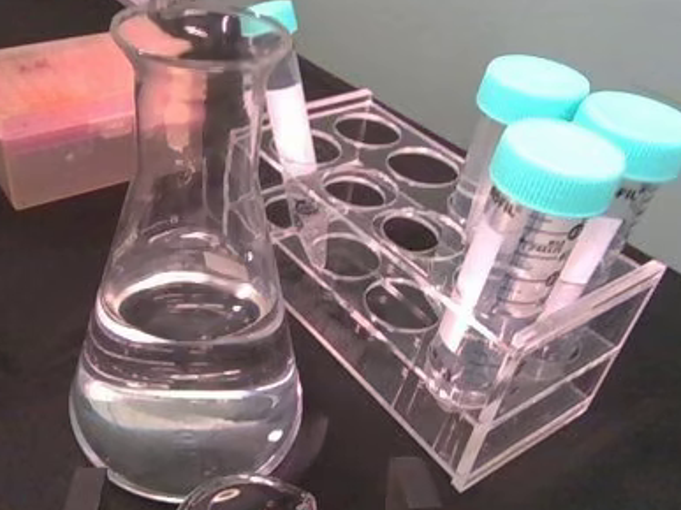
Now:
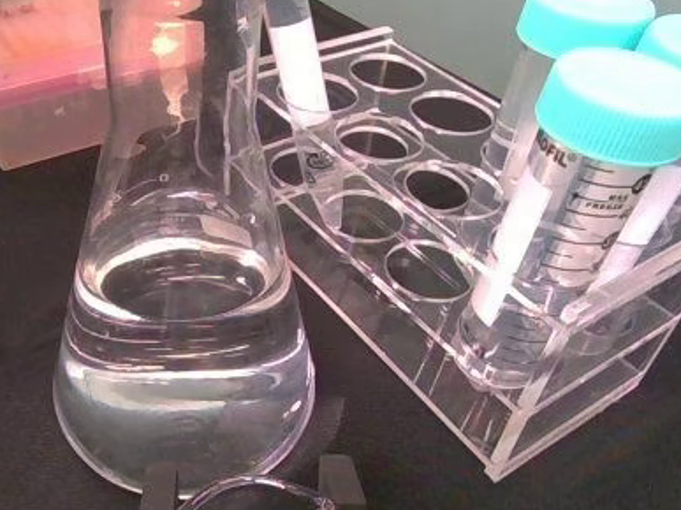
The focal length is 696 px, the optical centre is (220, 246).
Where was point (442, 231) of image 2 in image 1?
[414, 270]
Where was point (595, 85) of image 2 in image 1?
[536, 150]
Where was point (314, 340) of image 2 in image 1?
[301, 365]
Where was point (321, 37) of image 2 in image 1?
[309, 98]
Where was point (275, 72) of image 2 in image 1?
[268, 128]
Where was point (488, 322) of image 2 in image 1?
[453, 349]
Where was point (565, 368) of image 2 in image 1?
[520, 390]
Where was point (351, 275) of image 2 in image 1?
[333, 308]
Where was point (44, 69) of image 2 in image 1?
[59, 119]
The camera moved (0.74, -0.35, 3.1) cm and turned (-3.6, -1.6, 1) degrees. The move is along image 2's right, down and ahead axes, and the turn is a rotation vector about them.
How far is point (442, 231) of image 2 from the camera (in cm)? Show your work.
Match in image 1: (414, 270)
Lens distortion: small
With the camera's turn undone = (414, 270) rotated by (3.6, 1.6, -1) degrees = (435, 223)
Disparity in y = 223 - 231 = -8 px, too small to triangulate
Depth ≈ 20.7 cm
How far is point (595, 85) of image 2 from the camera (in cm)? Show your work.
Match in image 1: (536, 150)
Lens distortion: small
With the camera's turn undone = (536, 150) rotated by (3.6, 1.6, -1) degrees = (561, 98)
Disparity in x = 561 - 595 = -34 px
Pixels from centre = 561 - 220 = 341 px
Depth = (focal length · move right - pixels from centre · move ahead) / disparity = (696 · 0.74 - 341 · 3.1) / (-34) = (515.04 - 1057.1) / (-34) = -542.06 / (-34) = 15.9 cm
